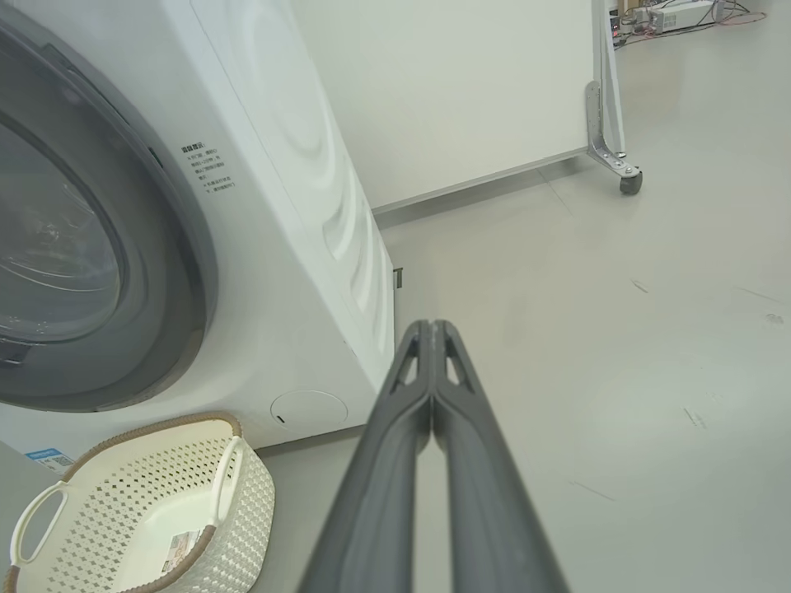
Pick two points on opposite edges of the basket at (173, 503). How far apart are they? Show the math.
Actual span ≈ 32.9 cm
Endpoints: (30, 503), (273, 503)
Span in pixels = 273 - 30 = 243 px
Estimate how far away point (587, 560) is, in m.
0.456
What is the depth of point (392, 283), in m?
0.963
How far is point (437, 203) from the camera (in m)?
1.261
